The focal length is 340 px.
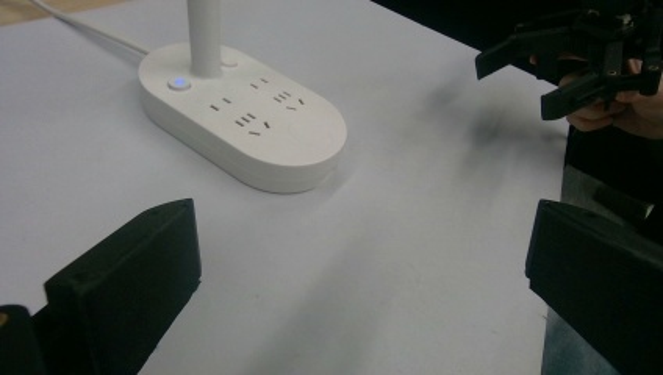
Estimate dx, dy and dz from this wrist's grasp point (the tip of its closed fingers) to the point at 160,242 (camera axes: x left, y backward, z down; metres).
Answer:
(0.045, 0.044, 0.005)

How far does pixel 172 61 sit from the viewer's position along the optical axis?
10.81 inches

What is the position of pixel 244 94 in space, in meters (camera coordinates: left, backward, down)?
(0.067, -0.267, -0.073)

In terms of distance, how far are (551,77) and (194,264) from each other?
0.383 metres

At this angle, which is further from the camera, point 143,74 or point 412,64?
point 412,64

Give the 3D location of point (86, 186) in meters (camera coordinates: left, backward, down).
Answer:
(0.157, -0.217, 0.000)

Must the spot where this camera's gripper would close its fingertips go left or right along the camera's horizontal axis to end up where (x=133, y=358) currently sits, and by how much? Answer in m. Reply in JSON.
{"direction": "left", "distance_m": 0.047}

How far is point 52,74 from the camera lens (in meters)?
0.278

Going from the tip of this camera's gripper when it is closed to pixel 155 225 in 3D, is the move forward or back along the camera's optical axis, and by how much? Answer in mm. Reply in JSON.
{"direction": "back", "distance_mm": 42}

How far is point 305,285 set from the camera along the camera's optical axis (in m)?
0.206

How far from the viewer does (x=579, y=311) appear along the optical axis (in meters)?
0.073

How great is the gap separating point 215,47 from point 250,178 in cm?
10.4

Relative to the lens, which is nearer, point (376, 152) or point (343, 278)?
point (343, 278)

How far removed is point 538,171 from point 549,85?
23.6 cm

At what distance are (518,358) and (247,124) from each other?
0.770ft

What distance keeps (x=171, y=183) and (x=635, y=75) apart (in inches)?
13.04

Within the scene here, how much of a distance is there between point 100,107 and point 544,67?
0.398m

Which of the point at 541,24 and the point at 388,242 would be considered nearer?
the point at 388,242

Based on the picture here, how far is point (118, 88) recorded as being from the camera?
11.20 inches

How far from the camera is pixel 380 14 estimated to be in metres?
0.530

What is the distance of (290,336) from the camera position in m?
0.185

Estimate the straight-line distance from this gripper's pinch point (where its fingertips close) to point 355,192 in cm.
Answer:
15.4

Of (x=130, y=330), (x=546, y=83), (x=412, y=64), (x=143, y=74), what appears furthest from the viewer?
(x=546, y=83)

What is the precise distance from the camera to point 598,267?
6.8 cm

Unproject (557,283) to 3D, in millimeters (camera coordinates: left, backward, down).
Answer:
(-52, -77, 22)

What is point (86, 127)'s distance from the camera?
9.79 inches

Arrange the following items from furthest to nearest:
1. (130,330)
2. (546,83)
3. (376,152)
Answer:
(546,83) > (376,152) > (130,330)
